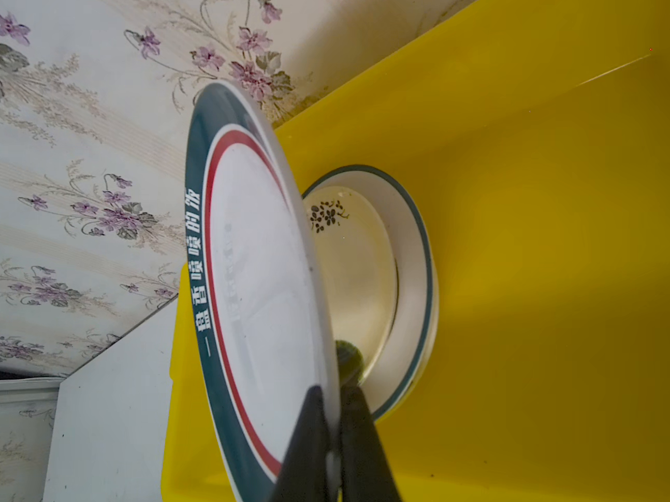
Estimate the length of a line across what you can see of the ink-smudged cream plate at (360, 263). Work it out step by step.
Real size ~ 11.2 cm
Edges: (340, 187), (377, 356)
Size in pixels = sqrt((377 - 340)**2 + (356 - 187)**2) = 173 px
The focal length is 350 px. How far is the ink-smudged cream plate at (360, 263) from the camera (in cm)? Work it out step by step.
Distance = focal length * real size / size in pixels = 350 * 11.2 / 173 = 22.7 cm
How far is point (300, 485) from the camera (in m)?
0.062
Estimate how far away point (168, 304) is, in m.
0.504
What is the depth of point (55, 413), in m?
0.703
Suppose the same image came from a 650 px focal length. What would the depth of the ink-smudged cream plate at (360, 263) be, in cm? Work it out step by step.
Distance = focal length * real size / size in pixels = 650 * 11.2 / 173 = 42.1 cm
